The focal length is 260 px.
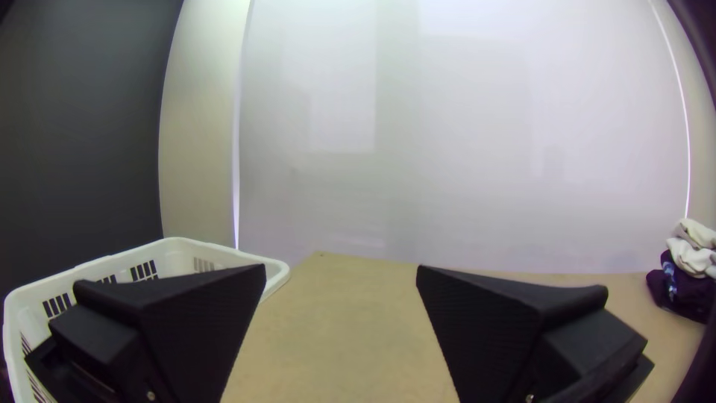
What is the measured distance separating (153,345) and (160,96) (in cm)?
130.9

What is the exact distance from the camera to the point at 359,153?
0.662 metres

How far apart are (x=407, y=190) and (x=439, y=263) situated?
0.214 meters

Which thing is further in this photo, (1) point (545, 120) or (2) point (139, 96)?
(2) point (139, 96)

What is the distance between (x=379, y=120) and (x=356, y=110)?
6.7cm

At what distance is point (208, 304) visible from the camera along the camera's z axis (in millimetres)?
64

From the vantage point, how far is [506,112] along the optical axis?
521 millimetres

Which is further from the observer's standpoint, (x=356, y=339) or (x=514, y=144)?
(x=514, y=144)

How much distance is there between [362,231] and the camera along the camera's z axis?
69.7cm

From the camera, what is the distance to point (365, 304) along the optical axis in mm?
333

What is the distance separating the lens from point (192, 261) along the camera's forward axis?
22.52 inches

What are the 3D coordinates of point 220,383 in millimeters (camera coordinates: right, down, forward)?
(-40, 60, 64)

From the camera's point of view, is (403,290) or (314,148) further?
(314,148)

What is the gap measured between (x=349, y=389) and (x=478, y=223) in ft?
1.798

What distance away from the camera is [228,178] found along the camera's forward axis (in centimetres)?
82.1

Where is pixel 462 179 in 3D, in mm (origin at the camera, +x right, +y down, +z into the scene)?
(307, -67, 590)

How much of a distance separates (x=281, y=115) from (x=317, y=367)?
672 mm

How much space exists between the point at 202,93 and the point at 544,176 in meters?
1.153

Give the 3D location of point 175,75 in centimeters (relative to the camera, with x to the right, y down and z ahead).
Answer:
(-72.9, -58.3, 85.9)

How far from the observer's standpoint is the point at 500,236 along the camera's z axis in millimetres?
579

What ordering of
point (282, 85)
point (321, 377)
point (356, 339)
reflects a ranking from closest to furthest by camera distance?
1. point (321, 377)
2. point (356, 339)
3. point (282, 85)

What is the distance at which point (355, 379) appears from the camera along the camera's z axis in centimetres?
20.1

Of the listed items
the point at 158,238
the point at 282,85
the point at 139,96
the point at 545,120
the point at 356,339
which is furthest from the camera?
the point at 158,238
